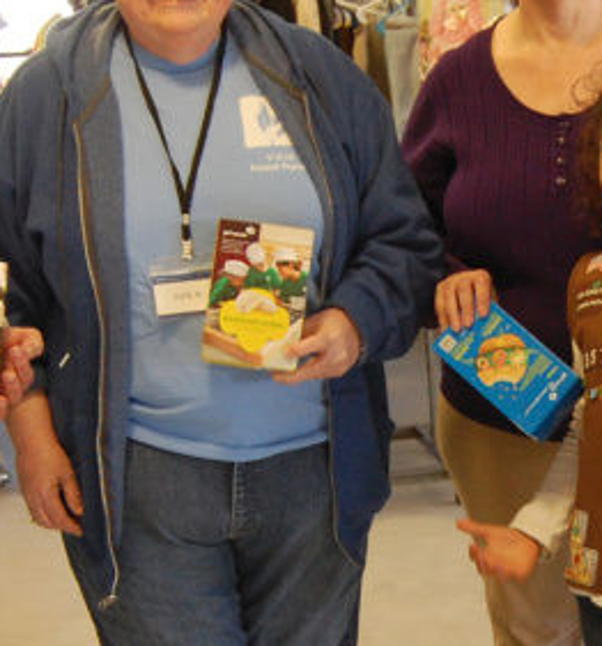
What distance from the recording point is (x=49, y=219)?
2057mm

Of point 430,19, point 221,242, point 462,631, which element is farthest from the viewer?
point 430,19

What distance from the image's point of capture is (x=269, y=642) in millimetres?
2226

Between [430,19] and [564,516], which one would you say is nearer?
[564,516]

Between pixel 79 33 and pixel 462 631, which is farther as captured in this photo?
pixel 462 631

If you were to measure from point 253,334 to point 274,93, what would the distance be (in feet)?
1.10

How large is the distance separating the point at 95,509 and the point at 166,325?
0.26 meters

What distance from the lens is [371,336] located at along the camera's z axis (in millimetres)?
2108

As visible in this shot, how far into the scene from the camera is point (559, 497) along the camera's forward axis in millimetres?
2112

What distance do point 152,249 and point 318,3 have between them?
3.19m

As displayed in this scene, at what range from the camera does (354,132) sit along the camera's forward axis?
7.16 ft

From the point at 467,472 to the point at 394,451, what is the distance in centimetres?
353

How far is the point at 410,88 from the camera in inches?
199

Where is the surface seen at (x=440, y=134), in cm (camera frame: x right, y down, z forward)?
(20, -27, 235)

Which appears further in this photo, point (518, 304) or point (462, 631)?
point (462, 631)

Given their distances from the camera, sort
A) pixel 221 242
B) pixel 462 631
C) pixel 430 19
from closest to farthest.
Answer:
pixel 221 242 < pixel 462 631 < pixel 430 19

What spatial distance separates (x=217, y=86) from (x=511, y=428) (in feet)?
2.11

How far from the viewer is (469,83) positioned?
2.31 meters

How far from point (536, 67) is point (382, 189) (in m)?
0.29

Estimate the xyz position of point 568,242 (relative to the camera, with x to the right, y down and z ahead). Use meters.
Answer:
(0.36, -0.11, 2.21)

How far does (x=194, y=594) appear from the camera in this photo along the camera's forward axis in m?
2.15

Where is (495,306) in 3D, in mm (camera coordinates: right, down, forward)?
(255, -20, 2120)

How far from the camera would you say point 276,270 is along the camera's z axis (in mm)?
1992
